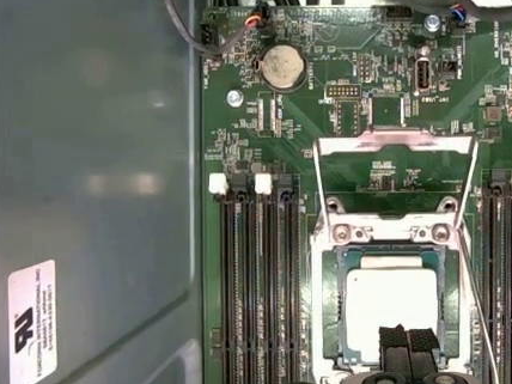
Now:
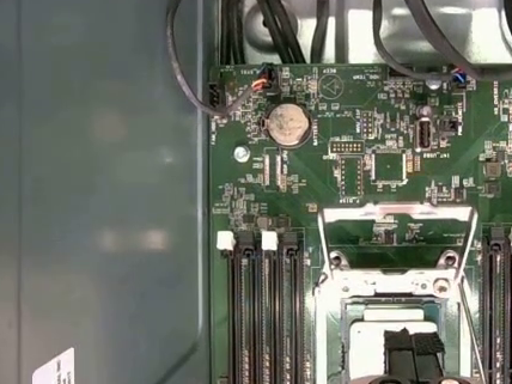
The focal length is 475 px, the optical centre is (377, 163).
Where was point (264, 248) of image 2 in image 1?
[258, 191]
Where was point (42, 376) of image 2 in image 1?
[19, 281]
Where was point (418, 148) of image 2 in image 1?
[416, 92]
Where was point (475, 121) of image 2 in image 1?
[475, 64]
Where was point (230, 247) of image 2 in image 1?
[222, 190]
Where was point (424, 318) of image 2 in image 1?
[422, 266]
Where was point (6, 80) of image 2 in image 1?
out of view
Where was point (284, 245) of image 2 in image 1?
[278, 189]
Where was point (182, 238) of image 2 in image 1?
[173, 179]
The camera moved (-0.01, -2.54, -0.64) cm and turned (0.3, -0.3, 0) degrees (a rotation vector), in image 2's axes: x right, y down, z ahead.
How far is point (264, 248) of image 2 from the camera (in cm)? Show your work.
Same point in image 1: (258, 191)
Lens distortion: small
Without the rotation = (258, 191) rotated by (-0.3, 0.3, 0) degrees = (261, 193)
Disparity in y = 193 - 248 = -55 px
Pixels from centre = 193 - 163 = 30 px
Depth = (focal length * move down - pixels from centre * move ahead) / disparity = (475 * (-2.54) - 30 * (-0.64)) / (-55) = (-1206.5 - (-19.2)) / (-55) = -1187.3 / (-55) = 21.6 cm
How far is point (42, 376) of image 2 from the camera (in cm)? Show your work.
Same point in image 1: (19, 281)
Lens distortion: too large to triangulate
Estimated depth ~ 12.0 cm
